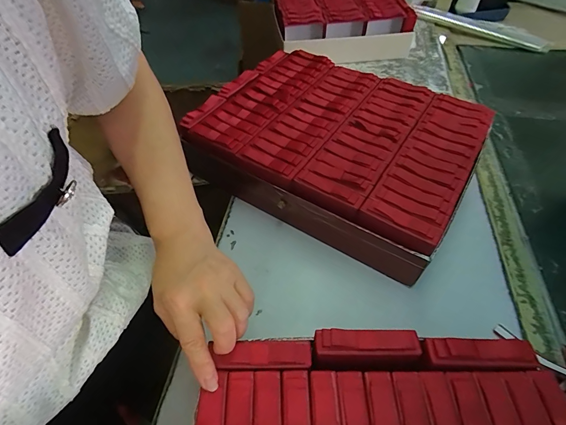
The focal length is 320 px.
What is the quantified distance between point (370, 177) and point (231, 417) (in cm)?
29.6

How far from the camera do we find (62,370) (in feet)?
0.832

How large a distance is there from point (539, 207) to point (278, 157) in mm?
404

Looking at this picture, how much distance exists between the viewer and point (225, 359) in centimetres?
27.0

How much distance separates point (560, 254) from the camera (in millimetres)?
431

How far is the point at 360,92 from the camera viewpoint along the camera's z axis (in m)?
0.521

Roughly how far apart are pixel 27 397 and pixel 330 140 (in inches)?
15.97

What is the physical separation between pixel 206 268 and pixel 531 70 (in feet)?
3.125

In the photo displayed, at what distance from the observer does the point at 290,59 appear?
1.938ft

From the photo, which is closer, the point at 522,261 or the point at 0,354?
the point at 0,354

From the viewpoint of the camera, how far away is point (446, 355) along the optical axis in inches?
10.33

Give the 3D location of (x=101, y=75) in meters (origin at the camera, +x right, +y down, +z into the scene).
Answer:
(-0.130, -0.098, 0.228)

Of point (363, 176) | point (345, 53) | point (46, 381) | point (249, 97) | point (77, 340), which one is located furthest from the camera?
point (345, 53)

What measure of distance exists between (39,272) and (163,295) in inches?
3.84

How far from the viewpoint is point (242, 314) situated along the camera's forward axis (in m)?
0.269

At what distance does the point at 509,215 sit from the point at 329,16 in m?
0.560

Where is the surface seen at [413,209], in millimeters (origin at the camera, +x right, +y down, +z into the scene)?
(148, -4, 363)

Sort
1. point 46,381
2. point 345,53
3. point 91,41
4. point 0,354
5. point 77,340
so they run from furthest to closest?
point 345,53, point 77,340, point 46,381, point 91,41, point 0,354

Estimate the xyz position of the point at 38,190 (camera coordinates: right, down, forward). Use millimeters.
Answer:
(-130, -12, 169)

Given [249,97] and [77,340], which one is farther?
[249,97]

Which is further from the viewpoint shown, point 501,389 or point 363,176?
point 363,176

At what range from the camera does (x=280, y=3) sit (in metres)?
0.782

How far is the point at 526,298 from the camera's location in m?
0.394
